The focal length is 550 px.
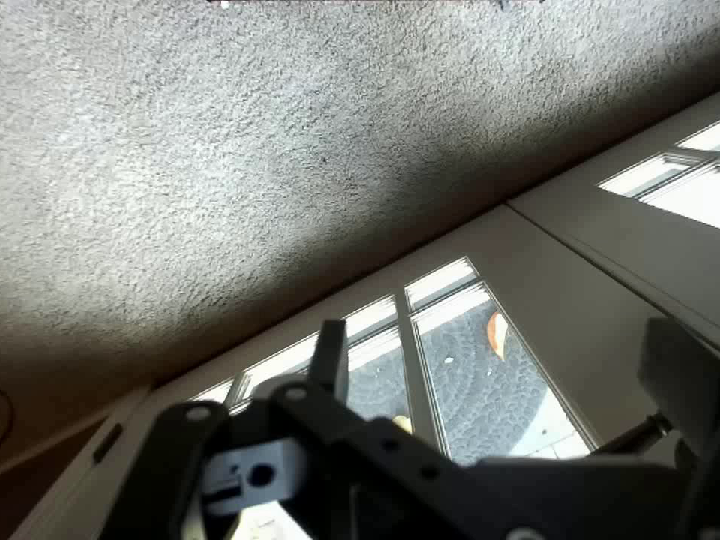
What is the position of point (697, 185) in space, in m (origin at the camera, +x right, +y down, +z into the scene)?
(0.544, -0.136, 0.853)

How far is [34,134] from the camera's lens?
4.380ft

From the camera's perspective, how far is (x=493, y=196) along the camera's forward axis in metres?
1.364

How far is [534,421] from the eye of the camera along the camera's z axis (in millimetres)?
594

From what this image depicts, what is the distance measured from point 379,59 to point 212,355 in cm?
88.2

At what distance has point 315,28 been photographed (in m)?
1.240

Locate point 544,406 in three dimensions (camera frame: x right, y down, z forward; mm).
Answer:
(209, 154, 607)

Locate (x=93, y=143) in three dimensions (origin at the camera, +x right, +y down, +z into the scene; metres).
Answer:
(-0.624, -0.297, 1.338)

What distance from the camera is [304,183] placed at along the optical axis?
1.364 meters

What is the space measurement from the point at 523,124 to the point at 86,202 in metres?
1.076

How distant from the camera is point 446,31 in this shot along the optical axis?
48.74 inches

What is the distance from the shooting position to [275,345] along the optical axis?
1.353 meters

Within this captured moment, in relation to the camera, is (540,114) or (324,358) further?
(540,114)

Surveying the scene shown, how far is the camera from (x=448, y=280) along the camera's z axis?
1.076 meters

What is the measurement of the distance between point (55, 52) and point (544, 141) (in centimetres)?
113.7

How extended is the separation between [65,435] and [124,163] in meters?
0.784

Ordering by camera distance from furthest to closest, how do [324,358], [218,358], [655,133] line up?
[218,358] → [655,133] → [324,358]

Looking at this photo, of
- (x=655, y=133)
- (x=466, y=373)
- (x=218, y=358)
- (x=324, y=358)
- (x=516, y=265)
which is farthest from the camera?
(x=218, y=358)

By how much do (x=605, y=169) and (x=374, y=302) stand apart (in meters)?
0.578

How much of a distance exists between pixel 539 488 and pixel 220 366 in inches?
56.13

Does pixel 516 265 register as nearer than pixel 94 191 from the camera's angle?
Yes

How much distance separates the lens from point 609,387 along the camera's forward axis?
0.522 metres

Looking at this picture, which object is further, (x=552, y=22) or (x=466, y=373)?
(x=552, y=22)
